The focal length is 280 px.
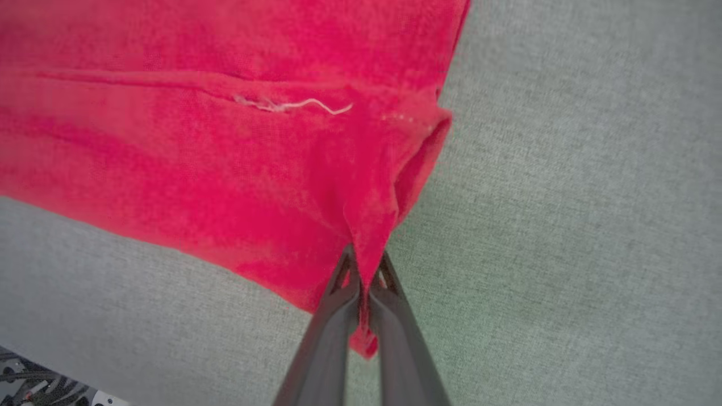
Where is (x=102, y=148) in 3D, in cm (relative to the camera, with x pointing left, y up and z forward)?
(11.9, 2.5, 12.6)

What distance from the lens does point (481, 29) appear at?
124mm

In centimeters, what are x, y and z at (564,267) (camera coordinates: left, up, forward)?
(-9.0, -2.9, 12.1)

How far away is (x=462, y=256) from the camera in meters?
0.124

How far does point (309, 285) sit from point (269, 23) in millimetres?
113

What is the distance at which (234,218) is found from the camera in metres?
0.124

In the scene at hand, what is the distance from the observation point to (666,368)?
119 mm

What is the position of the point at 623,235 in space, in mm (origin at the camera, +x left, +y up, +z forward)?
(-116, -14, 119)

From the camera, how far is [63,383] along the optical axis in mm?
142

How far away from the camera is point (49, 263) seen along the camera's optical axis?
0.457 feet

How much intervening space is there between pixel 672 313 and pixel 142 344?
26.1 centimetres

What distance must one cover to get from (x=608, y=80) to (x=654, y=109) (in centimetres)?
2.5

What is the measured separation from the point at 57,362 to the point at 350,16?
9.41 inches

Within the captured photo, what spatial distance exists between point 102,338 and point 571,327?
23.6cm

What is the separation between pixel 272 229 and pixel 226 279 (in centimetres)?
3.7

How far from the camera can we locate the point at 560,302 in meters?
0.121

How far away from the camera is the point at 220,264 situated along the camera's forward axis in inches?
5.02

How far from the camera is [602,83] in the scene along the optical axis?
0.399ft
